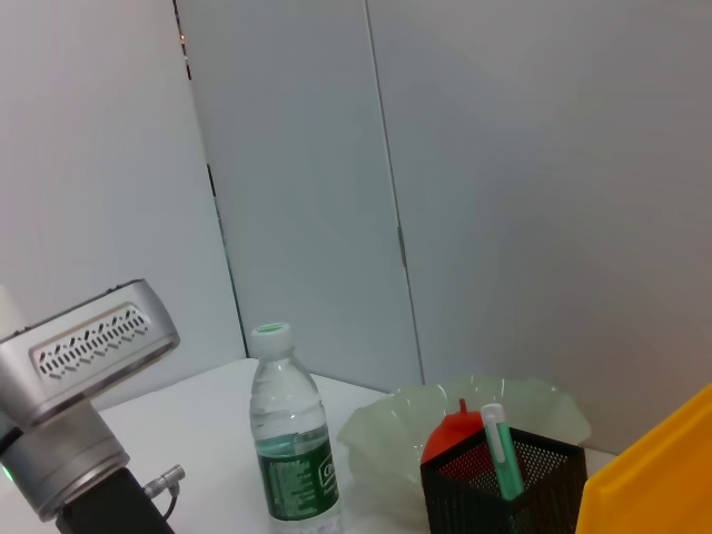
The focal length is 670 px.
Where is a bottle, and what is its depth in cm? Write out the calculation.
Location: (287, 416)
Edge pixels: (254, 437), (326, 425)
Apparent size = √((326 - 254)² + (437 - 425)²) = 73 px
True size ≈ 5.7 cm
Depth = focal length × true size / apparent size = 670 × 5.7 / 73 = 52.3 cm
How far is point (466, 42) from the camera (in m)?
0.61
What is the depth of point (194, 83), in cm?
100.1
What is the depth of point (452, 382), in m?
0.69
